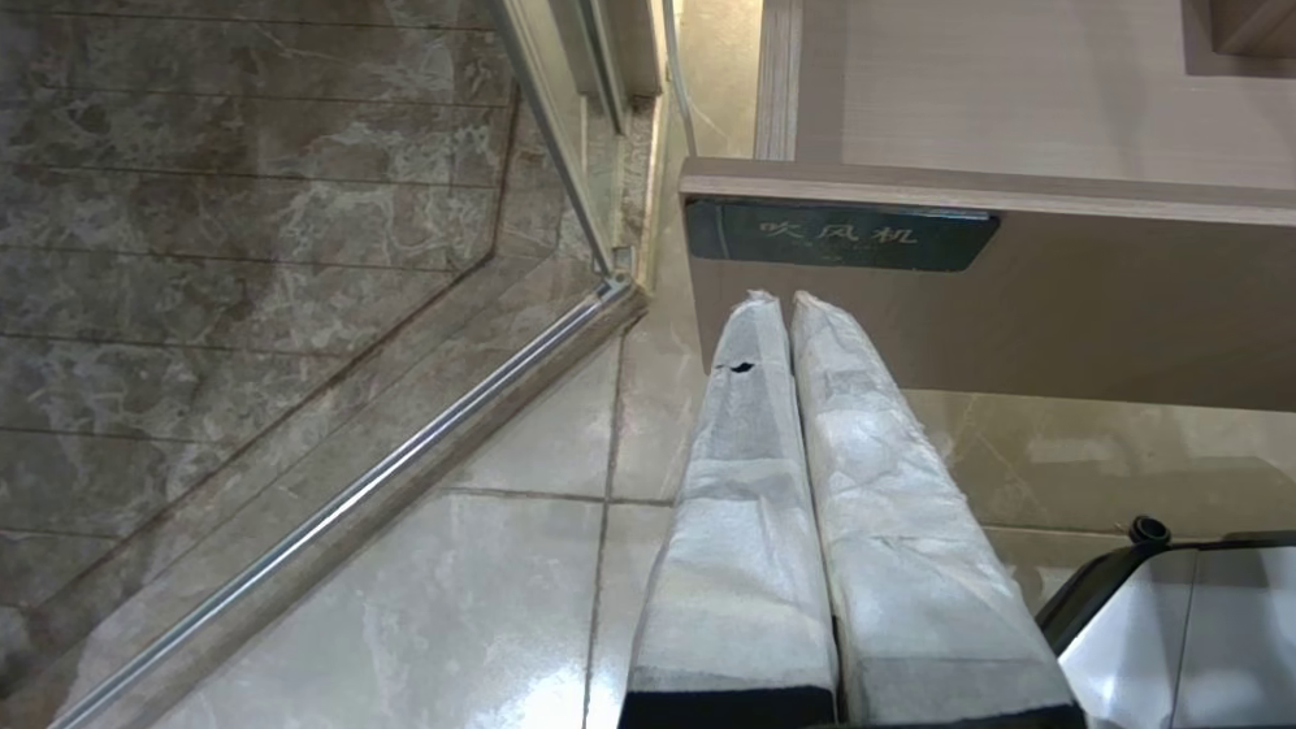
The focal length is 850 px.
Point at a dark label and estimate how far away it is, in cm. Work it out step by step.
Location: (841, 235)
Edges: (685, 226), (986, 243)
Size in the image = √((986 − 685)² + (243 − 226)²) = 301 px
Physical size ≈ 9.1 cm
Distance from the camera = focal length × physical size ÷ size in the image = 850 × 9.1 ÷ 301 = 25.7 cm
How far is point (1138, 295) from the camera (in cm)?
29.0
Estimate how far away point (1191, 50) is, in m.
0.450
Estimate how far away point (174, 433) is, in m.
0.600
